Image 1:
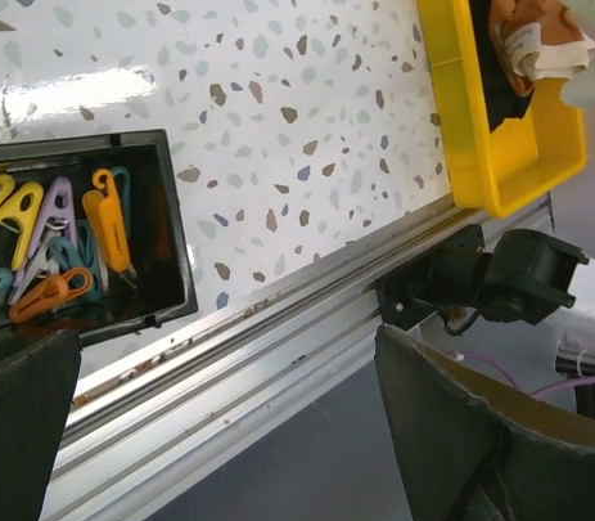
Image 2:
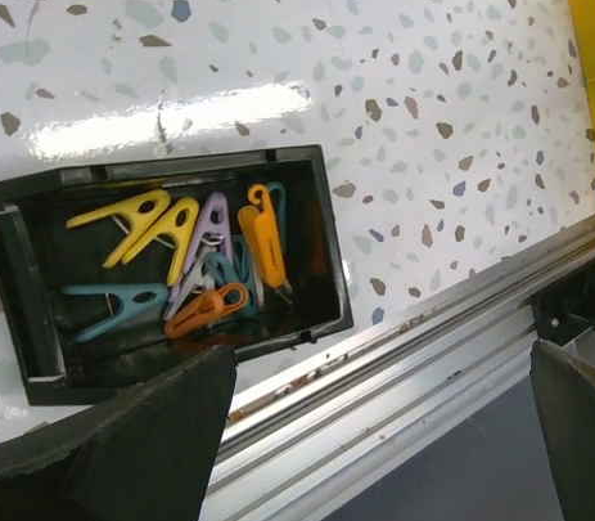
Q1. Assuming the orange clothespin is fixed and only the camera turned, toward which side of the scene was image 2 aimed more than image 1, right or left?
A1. Left

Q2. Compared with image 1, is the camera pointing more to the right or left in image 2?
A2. Left

